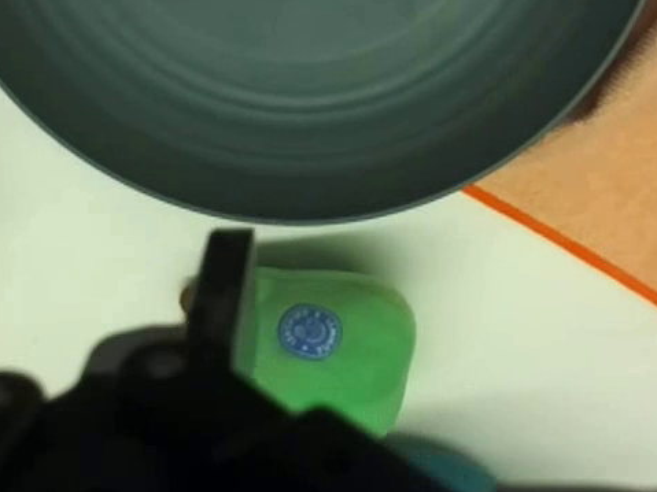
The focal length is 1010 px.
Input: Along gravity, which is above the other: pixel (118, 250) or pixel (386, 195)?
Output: pixel (386, 195)
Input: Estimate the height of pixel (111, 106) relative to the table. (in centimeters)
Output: 1.8
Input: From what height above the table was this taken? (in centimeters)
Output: 36.5
